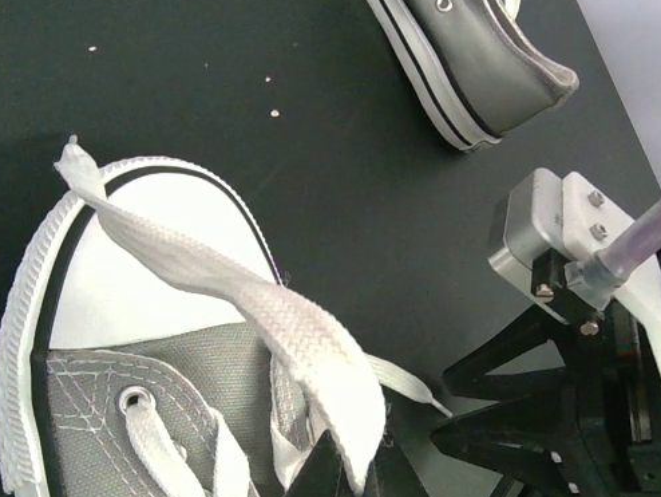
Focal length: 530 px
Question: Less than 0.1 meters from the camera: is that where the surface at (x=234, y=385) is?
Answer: Nope.

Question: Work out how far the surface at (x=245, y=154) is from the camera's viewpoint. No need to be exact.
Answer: 0.23 meters.

